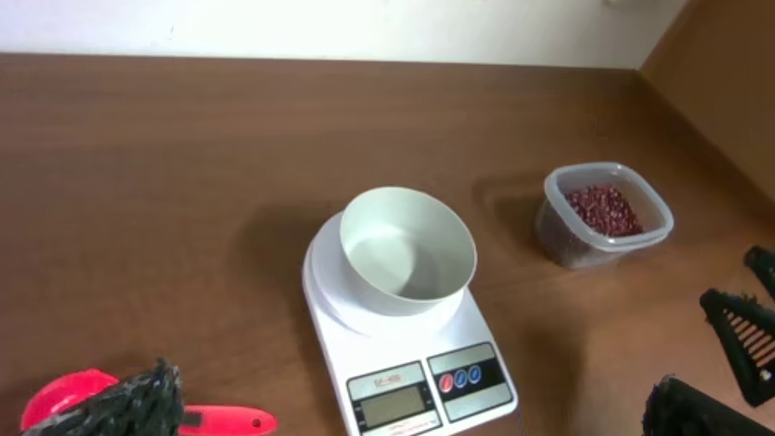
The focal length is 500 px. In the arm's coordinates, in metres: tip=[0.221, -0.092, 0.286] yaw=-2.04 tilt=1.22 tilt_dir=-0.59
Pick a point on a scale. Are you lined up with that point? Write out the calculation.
Scale: pixel (422, 383)
Spot straight below the gripper: below the picture
Error right in the picture ≈ 0.094 m
Error up in the picture ≈ 0.143 m
Picture right, in the arm's axes = (cos(yaw), sin(yaw)) = (cos(-2.04), sin(-2.04)) = (-0.452, -0.892)
Picture up, in the arm's axes = (-sin(yaw), cos(yaw)) = (0.892, -0.452)
Move = error right × picture right + error up × picture up = 0.094 × (-0.452, -0.892) + 0.143 × (0.892, -0.452) = (0.085, -0.148) m
Goal = tip + move = (0.221, -0.092) + (0.085, -0.148) = (0.306, -0.240) m
Length of the move = √(0.085² + (-0.148)²) = 0.171 m
Lined up (within 0.02 m)? 0.171 ≥ 0.02, so no
